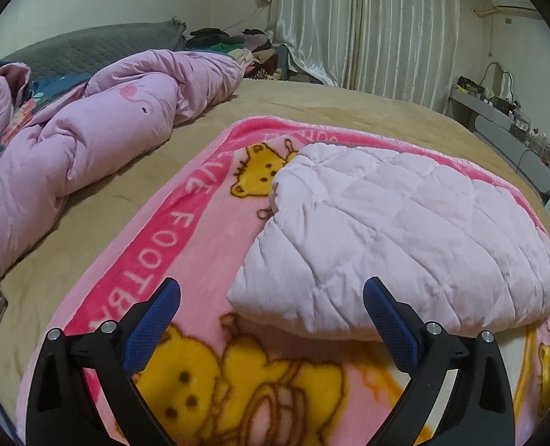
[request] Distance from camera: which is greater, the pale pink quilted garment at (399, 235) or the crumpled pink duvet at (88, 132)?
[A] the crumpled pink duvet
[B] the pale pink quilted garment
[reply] A
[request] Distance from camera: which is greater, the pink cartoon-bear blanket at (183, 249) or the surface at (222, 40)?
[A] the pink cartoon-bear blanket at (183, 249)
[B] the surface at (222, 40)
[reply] B
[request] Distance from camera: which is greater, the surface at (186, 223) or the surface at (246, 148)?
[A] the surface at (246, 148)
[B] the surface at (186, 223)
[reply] A
